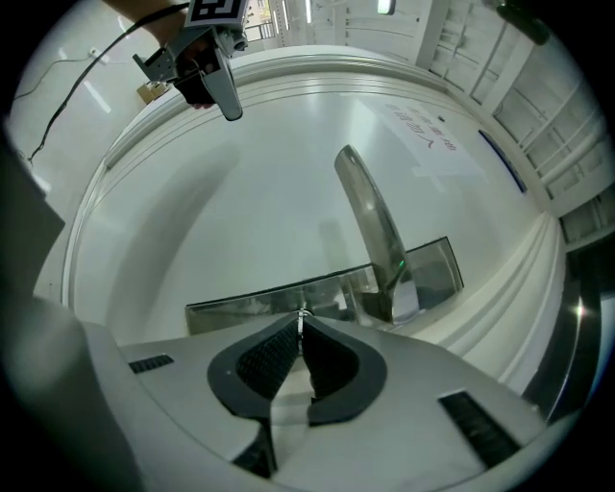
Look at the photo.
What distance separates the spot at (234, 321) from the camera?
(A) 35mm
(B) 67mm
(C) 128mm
C

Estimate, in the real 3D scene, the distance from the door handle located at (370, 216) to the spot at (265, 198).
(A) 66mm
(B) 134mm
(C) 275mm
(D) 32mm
B

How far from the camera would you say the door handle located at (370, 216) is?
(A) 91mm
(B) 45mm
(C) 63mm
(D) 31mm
A

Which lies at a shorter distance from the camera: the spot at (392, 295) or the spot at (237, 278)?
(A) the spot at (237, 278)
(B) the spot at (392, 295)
B

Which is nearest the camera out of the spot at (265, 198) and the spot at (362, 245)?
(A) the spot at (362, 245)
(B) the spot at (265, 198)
A

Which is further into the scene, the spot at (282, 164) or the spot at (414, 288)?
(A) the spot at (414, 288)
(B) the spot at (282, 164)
B

